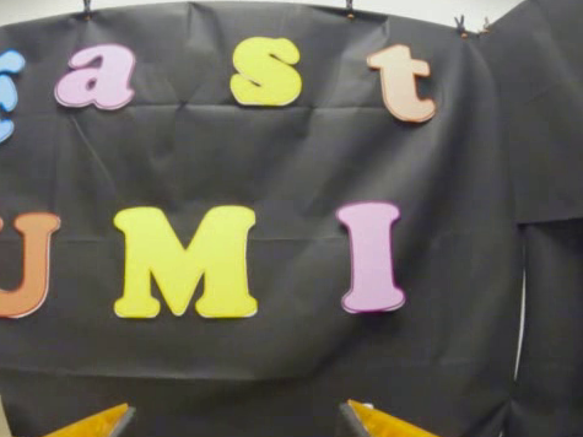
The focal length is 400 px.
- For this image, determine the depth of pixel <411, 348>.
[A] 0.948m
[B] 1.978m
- A
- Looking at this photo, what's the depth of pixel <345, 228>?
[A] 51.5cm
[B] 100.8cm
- B
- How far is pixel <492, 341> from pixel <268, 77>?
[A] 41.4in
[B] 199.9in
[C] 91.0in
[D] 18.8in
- A
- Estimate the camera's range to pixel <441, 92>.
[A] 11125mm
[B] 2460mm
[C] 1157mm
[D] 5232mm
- C
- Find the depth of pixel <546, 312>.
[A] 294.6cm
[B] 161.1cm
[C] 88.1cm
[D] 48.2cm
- C
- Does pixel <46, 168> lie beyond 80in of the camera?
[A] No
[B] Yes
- A
